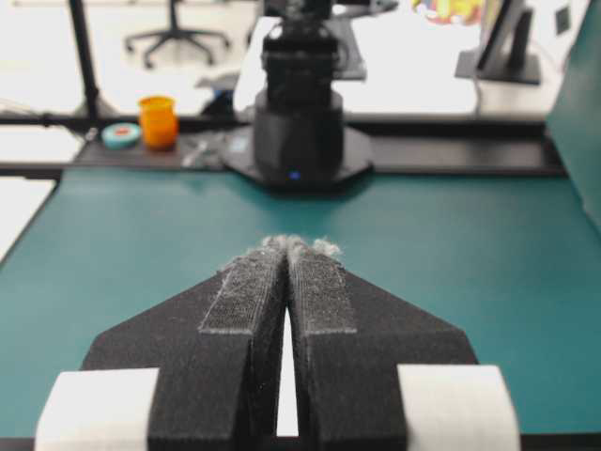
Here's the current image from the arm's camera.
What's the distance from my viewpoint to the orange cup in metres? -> 0.929 m
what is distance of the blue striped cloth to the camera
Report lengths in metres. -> Blue striped cloth not visible
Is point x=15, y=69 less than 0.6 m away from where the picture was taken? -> No
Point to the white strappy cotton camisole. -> Not in the image
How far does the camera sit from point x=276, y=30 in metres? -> 0.743 m
